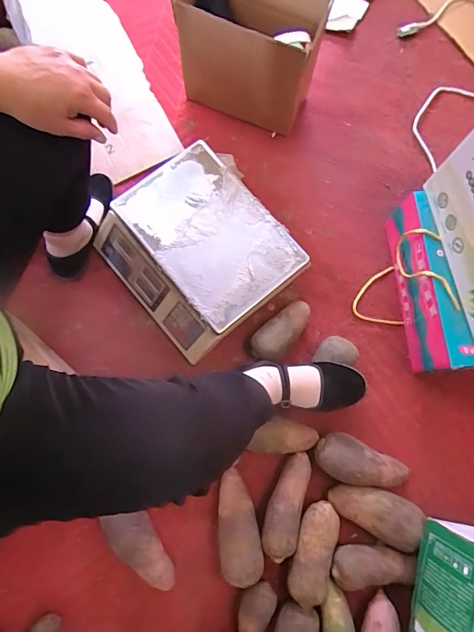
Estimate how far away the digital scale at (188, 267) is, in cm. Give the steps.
Edges: (140, 180), (251, 315)
Real size ≈ 35.1 cm
Size in the image = √((251 - 140)² + (315 - 180)²) = 175 px
Focal length ≈ 390 px
Depth = focal length · real size / size in the image = 390 · 35.1 / 175 = 78.2 cm
